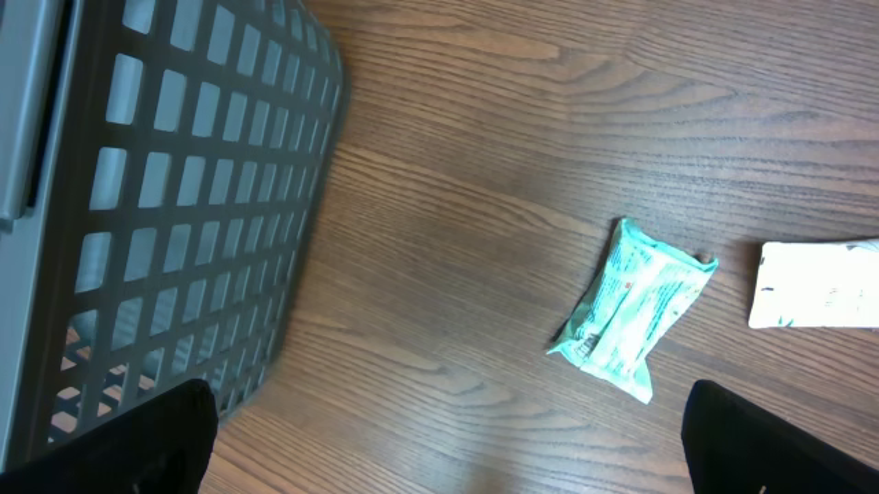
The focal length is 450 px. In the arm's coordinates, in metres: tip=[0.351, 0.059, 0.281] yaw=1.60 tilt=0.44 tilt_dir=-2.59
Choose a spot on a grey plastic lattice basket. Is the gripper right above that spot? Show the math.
Grey plastic lattice basket: pixel (197, 89)
Going straight down, the gripper lands at: (517, 262)
Gap right in the image ≈ -0.138 m
Gap up in the image ≈ 0.098 m
Image right, in the arm's axes = (cos(yaw), sin(yaw)) = (cos(1.60), sin(1.60)) = (-0.029, 1.000)
Image up, in the arm's axes = (-sin(yaw), cos(yaw)) = (-1.000, -0.029)
Move = gap right × image right + gap up × image up = -0.138 × (-0.029, 1.000) + 0.098 × (-1.000, -0.029) = (-0.094, -0.141) m
Goal = tip + move = (0.351, 0.059) + (-0.094, -0.141) = (0.257, -0.082) m
Distance to move = √((-0.094)² + (-0.141)²) = 0.169 m
Lined up (within 0.02 m)? 0.169 ≥ 0.02, so no
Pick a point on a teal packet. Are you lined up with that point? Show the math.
Teal packet: pixel (651, 280)
Going straight down, the gripper lands at: (517, 262)
Gap right in the image ≈ 0.103 m
Gap up in the image ≈ -0.008 m
Image right, in the arm's axes = (cos(yaw), sin(yaw)) = (cos(1.60), sin(1.60)) = (-0.029, 1.000)
Image up, in the arm's axes = (-sin(yaw), cos(yaw)) = (-1.000, -0.029)
Move = gap right × image right + gap up × image up = 0.103 × (-0.029, 1.000) + (-0.008) × (-1.000, -0.029) = (0.005, 0.103) m
Goal = tip + move = (0.351, 0.059) + (0.005, 0.103) = (0.356, 0.162) m
Distance to move = √(0.005² + 0.103²) = 0.103 m
Lined up (within 0.02 m)? 0.103 ≥ 0.02, so no
